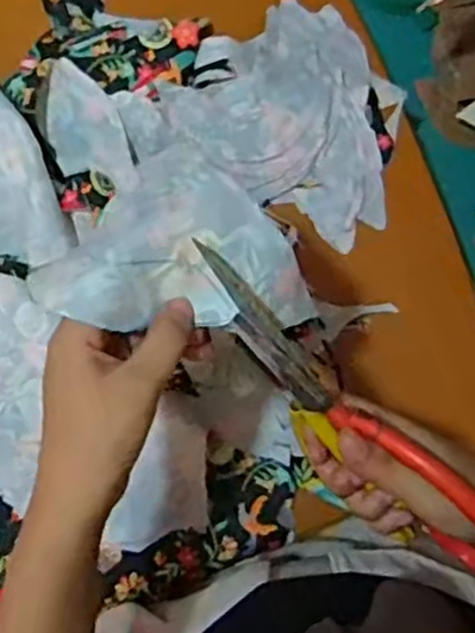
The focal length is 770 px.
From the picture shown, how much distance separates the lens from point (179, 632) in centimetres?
50.8

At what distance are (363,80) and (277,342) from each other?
0.325 metres

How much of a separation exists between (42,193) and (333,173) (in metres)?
0.227

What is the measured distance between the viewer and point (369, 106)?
614 millimetres

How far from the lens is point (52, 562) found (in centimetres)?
33.5

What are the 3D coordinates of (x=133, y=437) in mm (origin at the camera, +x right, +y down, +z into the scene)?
(-47, 54, 351)

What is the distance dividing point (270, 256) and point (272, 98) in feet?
0.856

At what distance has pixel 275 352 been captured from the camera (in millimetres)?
376

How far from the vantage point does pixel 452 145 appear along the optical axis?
723 millimetres

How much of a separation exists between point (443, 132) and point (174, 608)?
1.575ft

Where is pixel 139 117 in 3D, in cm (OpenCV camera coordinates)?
(-7.7, -15.6, 58.9)

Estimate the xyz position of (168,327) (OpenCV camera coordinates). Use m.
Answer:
(-0.032, 0.005, 0.355)

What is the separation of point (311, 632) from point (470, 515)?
104mm

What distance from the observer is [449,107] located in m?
0.720

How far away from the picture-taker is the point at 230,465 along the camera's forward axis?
55.8 centimetres

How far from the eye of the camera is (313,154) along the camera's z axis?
0.605m

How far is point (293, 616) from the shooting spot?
41.9 cm
